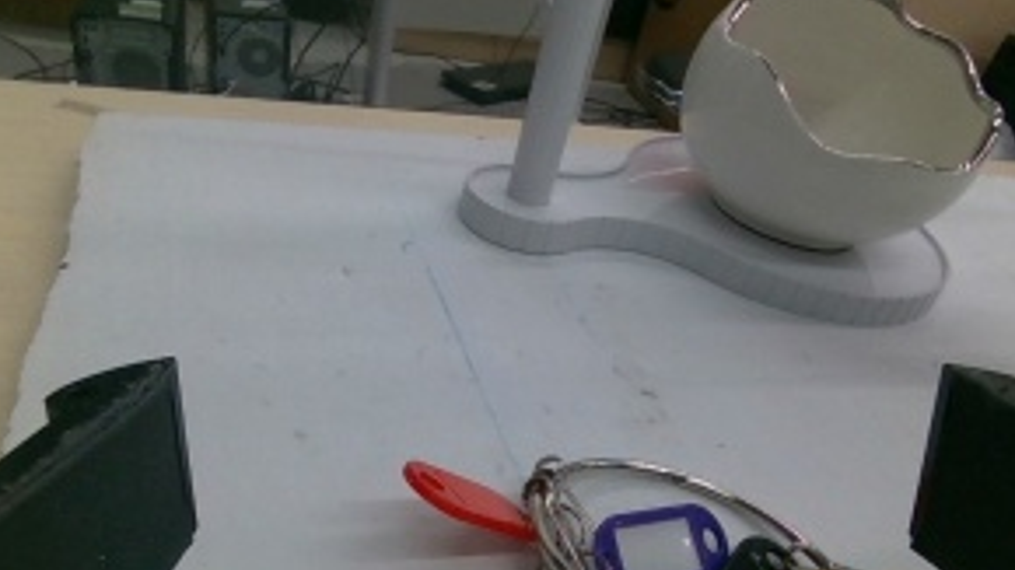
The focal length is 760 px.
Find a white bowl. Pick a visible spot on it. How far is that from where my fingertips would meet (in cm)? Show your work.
Where the fingertips would meet: pixel (540, 399), depth ≈ 11.4 cm
White bowl: pixel (838, 96), depth ≈ 39.3 cm
Forward = object depth − fingertip depth = 39.3 − 11.4 = 27.9 cm
Right of the fingertips ≈ 17.8 cm
Down from the fingertips ≈ -13.9 cm
Total distance = √(forward² + right² + down²) = √(27.9² + 17.8² + (-13.9)²) = 35.9 cm
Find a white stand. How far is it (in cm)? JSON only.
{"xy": [558, 89], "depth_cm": 31.3}
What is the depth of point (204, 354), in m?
0.243
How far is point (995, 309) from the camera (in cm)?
38.2
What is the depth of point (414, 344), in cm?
26.7
